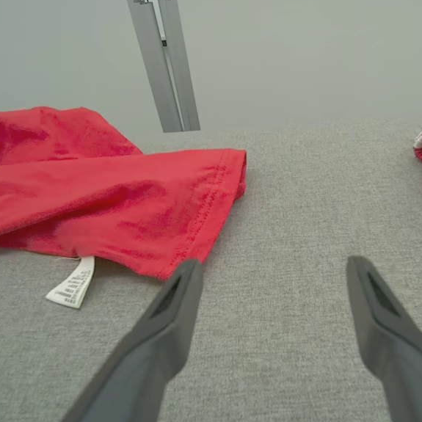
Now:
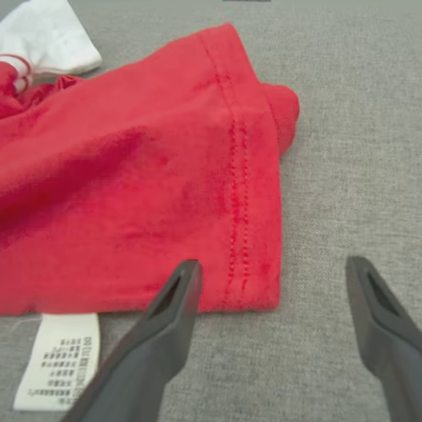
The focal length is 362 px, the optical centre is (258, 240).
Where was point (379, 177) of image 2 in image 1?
[244, 212]
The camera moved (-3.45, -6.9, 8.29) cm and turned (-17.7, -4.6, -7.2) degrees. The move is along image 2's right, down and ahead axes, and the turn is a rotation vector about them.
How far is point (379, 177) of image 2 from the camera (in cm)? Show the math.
In image 1: (244, 212)
Lens distortion: small
Without the rotation = (244, 212) rotated by (17.7, 4.6, 7.2) degrees = (285, 93)
Parallax in x = 285 - 379 = -94 px
Pixels from centre = 285 - 258 = 27 px
Depth = (focal length * move right - pixels from centre * move ahead) / parallax = (362 * (-3.45) - 27 * 8.29) / (-94) = (-1248.9 - 223.83) / (-94) = -1472.73 / (-94) = 15.7 cm
